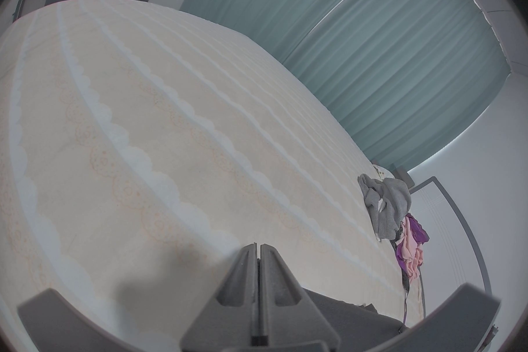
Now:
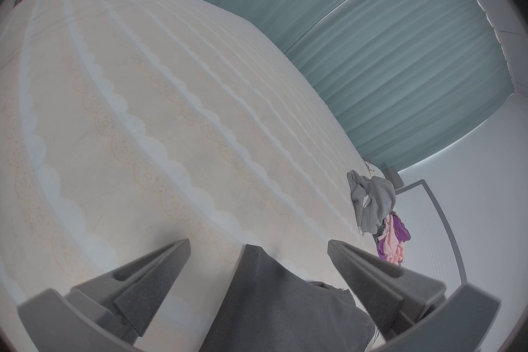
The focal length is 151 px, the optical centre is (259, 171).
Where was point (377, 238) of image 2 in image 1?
[395, 243]
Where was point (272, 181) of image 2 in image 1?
[278, 191]
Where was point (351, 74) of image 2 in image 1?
[350, 78]
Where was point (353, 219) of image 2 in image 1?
[369, 226]
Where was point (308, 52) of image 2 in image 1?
[305, 60]
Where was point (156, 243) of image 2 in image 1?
[137, 270]
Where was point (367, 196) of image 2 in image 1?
[381, 200]
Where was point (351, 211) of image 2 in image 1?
[367, 218]
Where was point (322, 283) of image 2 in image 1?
[342, 304]
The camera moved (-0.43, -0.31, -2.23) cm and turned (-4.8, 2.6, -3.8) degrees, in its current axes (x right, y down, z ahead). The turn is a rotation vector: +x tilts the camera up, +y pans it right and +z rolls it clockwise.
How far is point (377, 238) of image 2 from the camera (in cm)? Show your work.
Same point in image 1: (395, 243)
Lens distortion: too large to triangulate
Depth by eye ≈ 44.5 cm
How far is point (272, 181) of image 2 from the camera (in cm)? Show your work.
Same point in image 1: (278, 191)
Lens distortion: small
Corrected for the turn = (278, 191) rotated by (4.8, -2.6, 3.8) degrees = (270, 179)
Shift in x = 270 - 272 = -2 px, too small to triangulate
Depth by eye ≈ 18.6 cm
